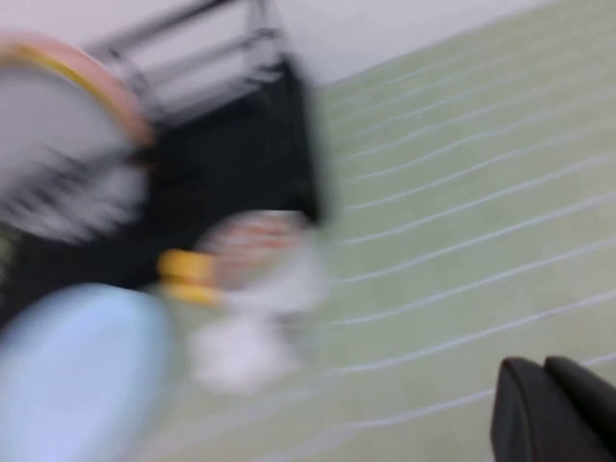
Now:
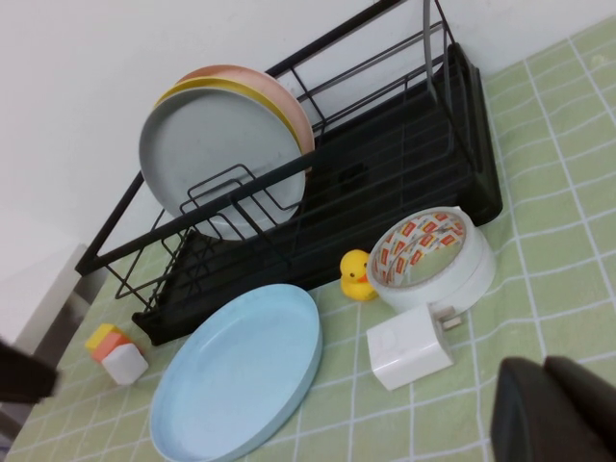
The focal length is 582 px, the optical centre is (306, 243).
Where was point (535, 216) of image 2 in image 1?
[360, 223]
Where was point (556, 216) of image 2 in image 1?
[378, 224]
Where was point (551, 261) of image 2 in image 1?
[371, 266]
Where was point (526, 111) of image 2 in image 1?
[357, 123]
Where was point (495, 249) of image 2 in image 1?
[323, 254]
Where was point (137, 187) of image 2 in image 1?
out of view
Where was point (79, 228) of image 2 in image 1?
out of view
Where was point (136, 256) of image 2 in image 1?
out of view
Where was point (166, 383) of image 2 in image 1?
out of view
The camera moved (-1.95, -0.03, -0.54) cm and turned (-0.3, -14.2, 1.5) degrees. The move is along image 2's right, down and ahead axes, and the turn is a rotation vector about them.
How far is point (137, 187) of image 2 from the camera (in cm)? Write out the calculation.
Same point in image 1: out of view, so can't triangulate
Depth ≈ 72.3 cm
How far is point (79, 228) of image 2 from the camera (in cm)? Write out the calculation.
Same point in image 1: out of view, so can't triangulate
Depth ≈ 96.5 cm
